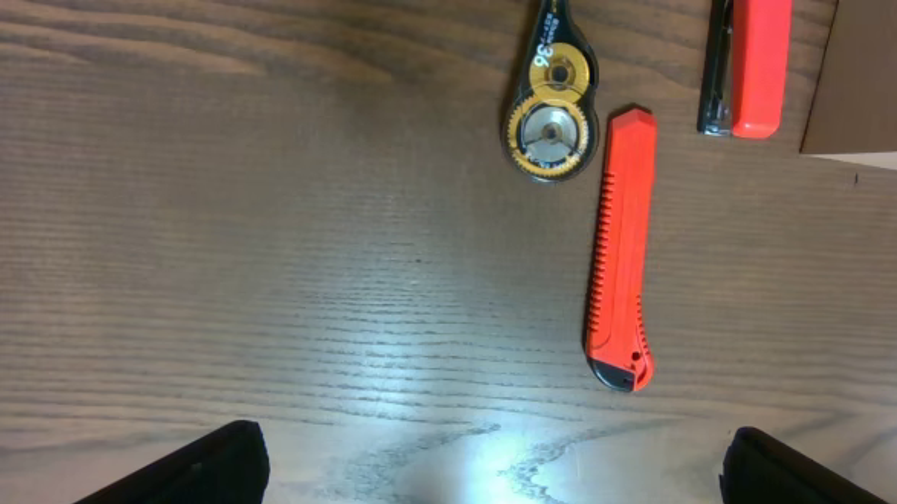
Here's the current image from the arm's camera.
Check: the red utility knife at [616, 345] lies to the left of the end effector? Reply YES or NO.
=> NO
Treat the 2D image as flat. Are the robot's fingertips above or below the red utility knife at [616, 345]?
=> below
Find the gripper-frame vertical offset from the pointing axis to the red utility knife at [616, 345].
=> down: 7.8cm
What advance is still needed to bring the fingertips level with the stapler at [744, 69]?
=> 16.6cm
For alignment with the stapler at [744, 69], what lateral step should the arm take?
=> right: 11.2cm
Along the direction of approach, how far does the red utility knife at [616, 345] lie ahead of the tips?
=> 15.1cm
